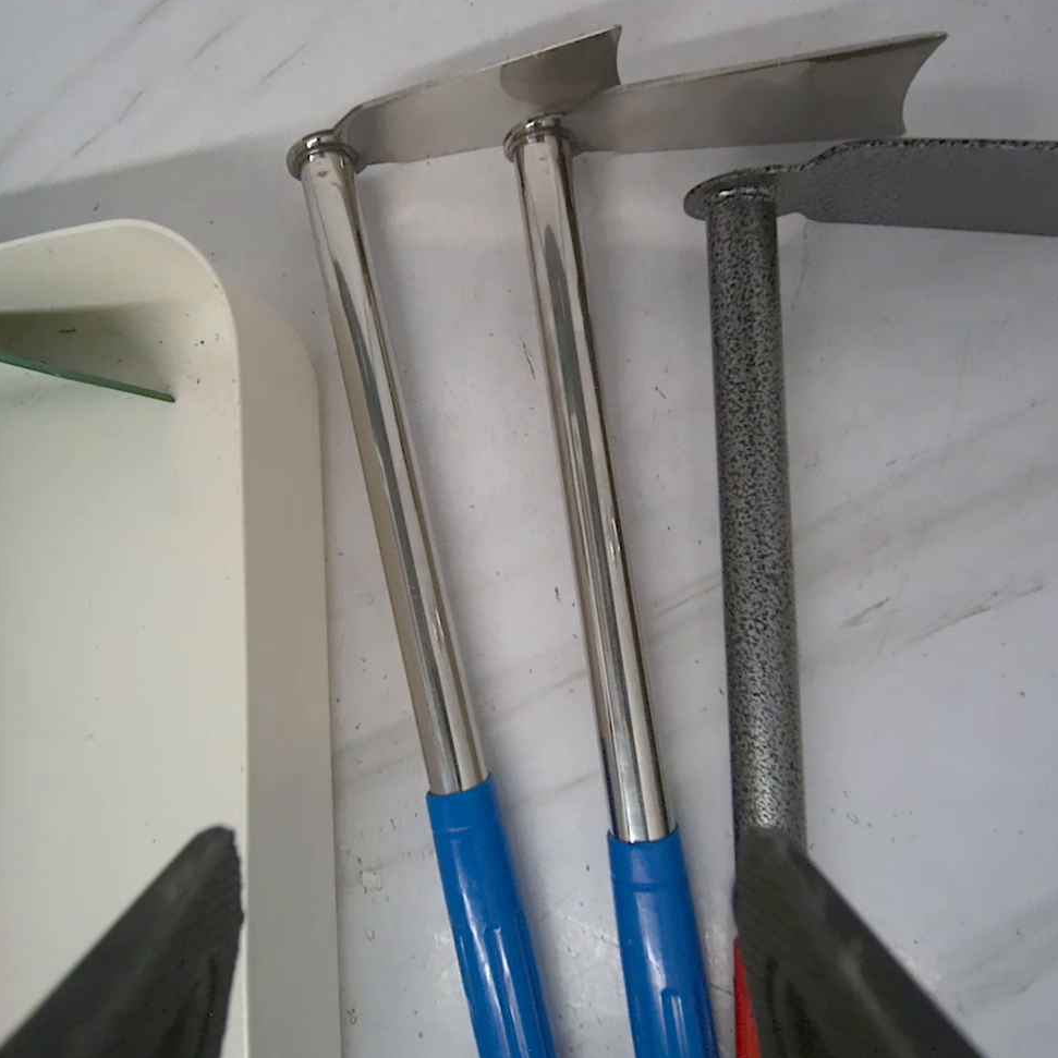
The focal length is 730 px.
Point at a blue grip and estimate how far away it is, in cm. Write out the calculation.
Pixel: (654, 898)
Opposite edges: (624, 977), (704, 965)
Size in pixels = sqrt((704 - 624)**2 + (977 - 965)**2) = 81 px
Real size ~ 2.6 cm
Depth = focal length * real size / size in pixels = 730 * 2.6 / 81 = 23.4 cm
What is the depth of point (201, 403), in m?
0.326
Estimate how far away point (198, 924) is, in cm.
8.2
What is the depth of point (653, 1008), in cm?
23.6
